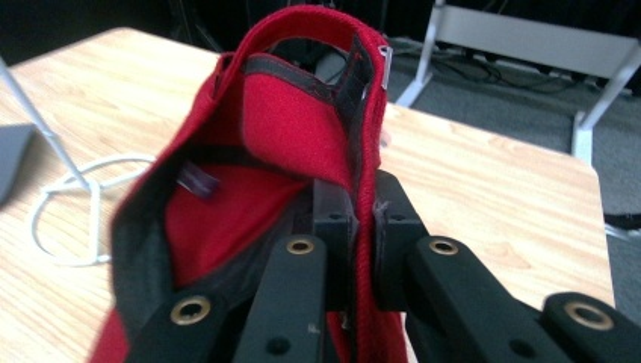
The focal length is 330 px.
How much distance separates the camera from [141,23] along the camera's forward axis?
134.6 cm

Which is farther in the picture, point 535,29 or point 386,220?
point 535,29

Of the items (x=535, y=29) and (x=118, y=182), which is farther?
(x=535, y=29)

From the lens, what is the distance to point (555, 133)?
144.1 centimetres

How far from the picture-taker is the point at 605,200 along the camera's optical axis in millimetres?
1167

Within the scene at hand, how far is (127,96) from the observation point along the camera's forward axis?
0.459m

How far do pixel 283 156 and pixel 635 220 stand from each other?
1.339m

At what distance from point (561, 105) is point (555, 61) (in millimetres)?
348

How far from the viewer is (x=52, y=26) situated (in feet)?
3.421

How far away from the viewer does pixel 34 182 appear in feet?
1.103

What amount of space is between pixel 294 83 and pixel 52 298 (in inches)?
10.17

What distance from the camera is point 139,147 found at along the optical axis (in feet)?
1.249

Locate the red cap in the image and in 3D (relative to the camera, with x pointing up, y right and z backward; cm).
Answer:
[287, 136], at (1.7, -1.2, -12.8)

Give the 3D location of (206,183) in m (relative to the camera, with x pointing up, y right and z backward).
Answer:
(-0.001, -0.058, -0.167)

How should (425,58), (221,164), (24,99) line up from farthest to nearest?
(425,58) > (24,99) > (221,164)

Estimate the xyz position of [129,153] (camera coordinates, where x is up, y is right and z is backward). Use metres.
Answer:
(0.031, -0.217, -0.373)

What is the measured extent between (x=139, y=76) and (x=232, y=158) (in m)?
0.426

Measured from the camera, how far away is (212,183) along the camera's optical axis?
16.7 cm
